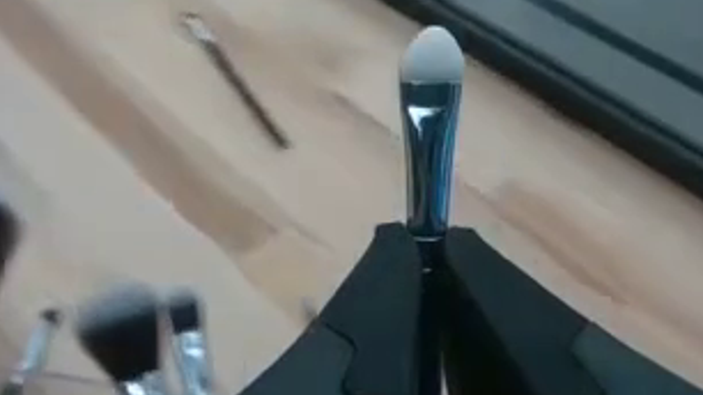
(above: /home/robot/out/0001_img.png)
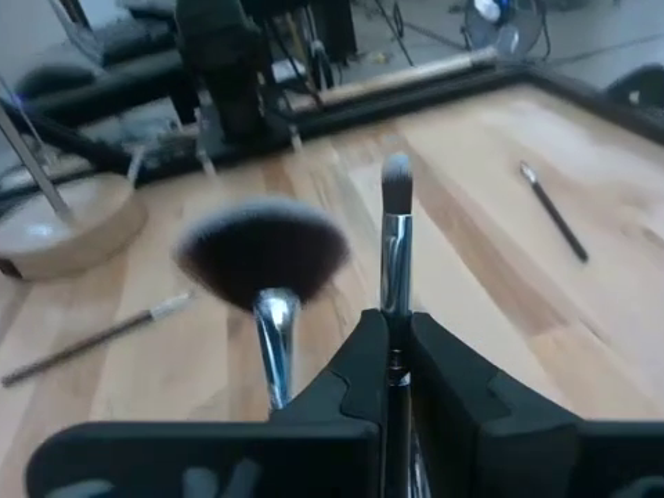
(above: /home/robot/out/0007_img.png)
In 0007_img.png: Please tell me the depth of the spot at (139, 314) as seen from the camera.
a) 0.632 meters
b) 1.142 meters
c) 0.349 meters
c
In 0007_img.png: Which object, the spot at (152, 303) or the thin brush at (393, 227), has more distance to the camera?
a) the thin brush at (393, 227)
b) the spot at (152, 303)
b
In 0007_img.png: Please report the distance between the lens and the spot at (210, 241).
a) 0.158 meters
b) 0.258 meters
a
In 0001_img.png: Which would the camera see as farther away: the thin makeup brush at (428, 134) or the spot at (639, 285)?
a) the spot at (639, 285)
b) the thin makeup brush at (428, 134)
a
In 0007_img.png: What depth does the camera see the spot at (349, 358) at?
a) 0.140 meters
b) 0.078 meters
b
